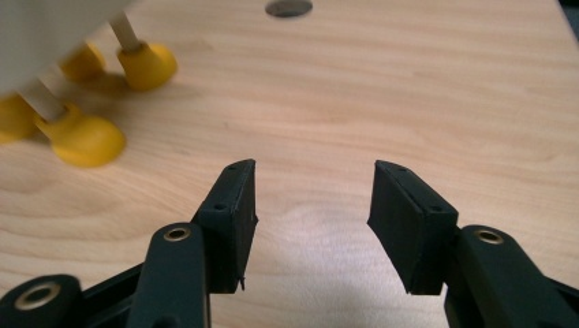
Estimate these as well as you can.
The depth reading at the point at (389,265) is 14.1 cm.
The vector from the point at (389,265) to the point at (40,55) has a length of 18.3 cm.
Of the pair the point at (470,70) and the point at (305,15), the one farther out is the point at (305,15).
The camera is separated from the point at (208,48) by 26.8 cm.
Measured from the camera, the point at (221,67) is 24.7 cm away.
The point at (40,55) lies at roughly 12.8 cm from the camera.
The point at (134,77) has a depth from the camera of 22.8 cm.
